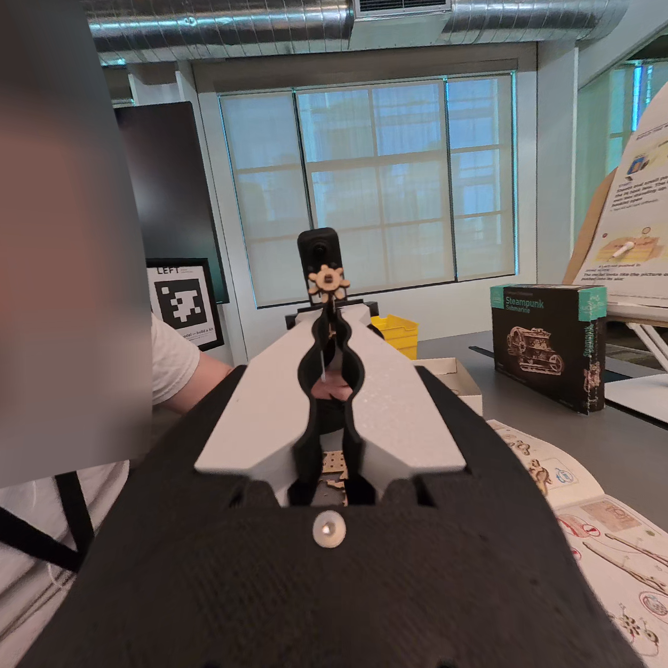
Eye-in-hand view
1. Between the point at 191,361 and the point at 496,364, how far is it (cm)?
Approximately 56.3cm.
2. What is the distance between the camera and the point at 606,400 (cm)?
Approximately 41.2cm.
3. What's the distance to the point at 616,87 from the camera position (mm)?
Approximately 2959mm.
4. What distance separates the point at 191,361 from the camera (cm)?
Approximately 43.6cm.
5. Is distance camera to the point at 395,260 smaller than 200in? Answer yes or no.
Yes.
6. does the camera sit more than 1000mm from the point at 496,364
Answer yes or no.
No.
